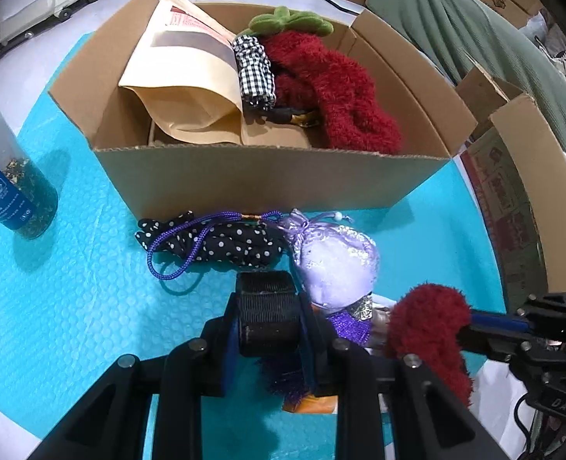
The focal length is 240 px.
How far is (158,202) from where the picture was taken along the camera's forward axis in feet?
0.44

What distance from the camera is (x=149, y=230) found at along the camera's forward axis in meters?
0.14

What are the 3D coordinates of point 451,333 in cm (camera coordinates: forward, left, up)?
(9.4, -9.0, -5.3)

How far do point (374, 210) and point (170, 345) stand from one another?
0.21 m

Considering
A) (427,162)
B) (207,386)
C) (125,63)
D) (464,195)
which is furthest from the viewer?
(464,195)

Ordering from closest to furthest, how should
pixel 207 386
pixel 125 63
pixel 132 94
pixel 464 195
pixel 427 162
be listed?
pixel 207 386 < pixel 125 63 < pixel 132 94 < pixel 427 162 < pixel 464 195

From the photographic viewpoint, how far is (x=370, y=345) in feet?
0.46

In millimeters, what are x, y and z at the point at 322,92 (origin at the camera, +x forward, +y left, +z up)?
(168, -33, 109)

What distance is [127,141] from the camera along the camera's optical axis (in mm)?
124

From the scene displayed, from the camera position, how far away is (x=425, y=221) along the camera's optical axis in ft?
0.79

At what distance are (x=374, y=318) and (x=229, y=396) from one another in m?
0.11

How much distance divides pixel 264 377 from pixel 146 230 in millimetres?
128

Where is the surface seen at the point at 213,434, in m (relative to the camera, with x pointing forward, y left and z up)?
(0.115, 0.045, -0.141)

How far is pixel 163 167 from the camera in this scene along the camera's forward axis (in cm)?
10.3

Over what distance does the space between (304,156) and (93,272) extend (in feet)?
0.55

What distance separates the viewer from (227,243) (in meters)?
0.15

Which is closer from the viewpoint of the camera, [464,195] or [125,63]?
[125,63]

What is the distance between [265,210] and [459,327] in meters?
0.15

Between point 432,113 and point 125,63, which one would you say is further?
point 432,113

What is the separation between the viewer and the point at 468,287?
0.750ft

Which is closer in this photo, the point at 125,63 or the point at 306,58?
the point at 125,63

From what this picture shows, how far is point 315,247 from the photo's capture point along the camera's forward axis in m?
0.15

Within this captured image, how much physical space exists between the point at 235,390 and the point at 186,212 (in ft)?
0.42
